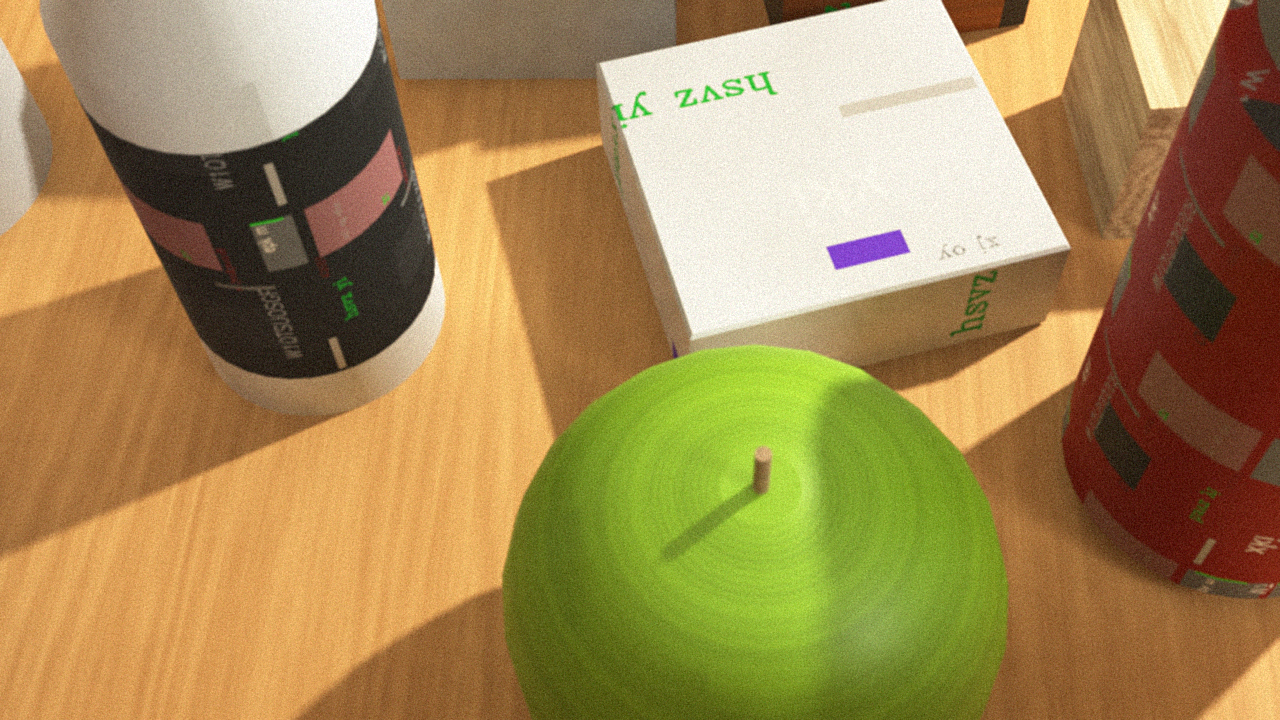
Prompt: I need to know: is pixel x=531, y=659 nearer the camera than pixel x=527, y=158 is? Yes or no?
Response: Yes

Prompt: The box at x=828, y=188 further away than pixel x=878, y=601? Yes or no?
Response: Yes

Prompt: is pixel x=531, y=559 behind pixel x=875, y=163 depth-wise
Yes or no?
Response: No

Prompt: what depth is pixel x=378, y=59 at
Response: Approximately 0.266 meters

